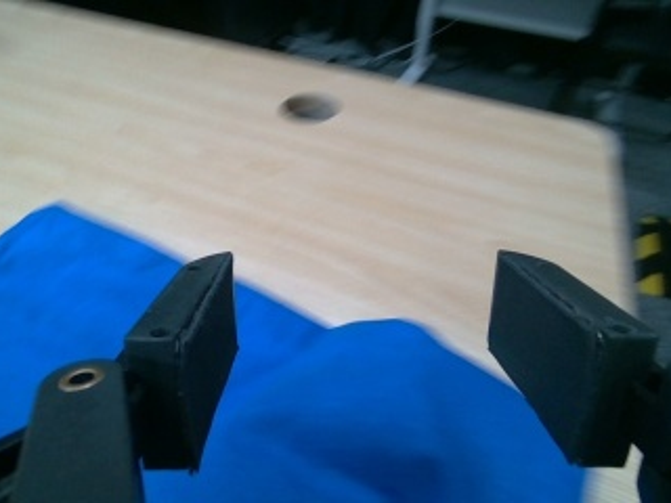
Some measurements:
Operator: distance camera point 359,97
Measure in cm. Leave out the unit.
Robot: 41.7
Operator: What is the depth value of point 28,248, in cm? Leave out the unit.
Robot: 25.7
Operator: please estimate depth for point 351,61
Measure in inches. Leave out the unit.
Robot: 75.4
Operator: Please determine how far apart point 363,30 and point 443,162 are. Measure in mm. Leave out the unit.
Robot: 1900
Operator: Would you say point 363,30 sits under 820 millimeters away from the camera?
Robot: nope
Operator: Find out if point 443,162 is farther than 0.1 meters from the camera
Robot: yep
